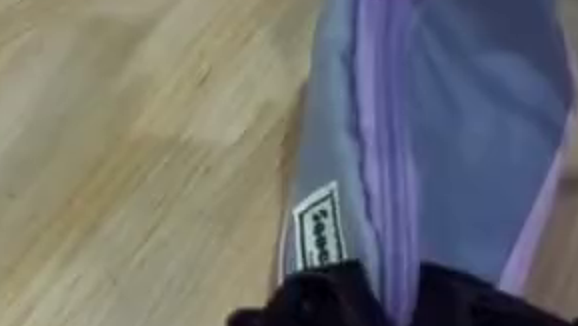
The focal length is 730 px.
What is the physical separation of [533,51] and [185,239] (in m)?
0.14

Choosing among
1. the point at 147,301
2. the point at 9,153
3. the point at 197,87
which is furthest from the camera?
the point at 197,87

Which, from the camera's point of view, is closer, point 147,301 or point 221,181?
point 147,301

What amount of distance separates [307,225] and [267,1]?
7.47 inches

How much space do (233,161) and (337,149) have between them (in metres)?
0.12

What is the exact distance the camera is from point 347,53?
0.21 metres

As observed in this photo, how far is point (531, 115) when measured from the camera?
239 mm

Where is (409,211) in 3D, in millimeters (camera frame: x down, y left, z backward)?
(13, -31, -195)

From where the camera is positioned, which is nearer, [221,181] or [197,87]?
[221,181]

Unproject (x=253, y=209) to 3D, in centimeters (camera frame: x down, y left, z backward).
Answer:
(1.9, 1.5, -30.0)

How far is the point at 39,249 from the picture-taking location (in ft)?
0.92

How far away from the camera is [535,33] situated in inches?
9.32

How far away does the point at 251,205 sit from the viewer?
30.0 cm

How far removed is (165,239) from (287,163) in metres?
0.06

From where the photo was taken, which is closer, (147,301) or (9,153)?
(147,301)

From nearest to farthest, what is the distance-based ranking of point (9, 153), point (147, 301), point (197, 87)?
point (147, 301)
point (9, 153)
point (197, 87)

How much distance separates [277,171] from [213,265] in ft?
0.17

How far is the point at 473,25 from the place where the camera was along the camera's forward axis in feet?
0.75

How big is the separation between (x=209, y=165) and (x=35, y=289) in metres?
0.09

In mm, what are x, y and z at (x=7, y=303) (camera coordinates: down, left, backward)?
(53, 108, -266)

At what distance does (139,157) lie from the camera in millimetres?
308

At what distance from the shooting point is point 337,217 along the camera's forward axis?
0.20 meters

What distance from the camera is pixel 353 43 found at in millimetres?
210
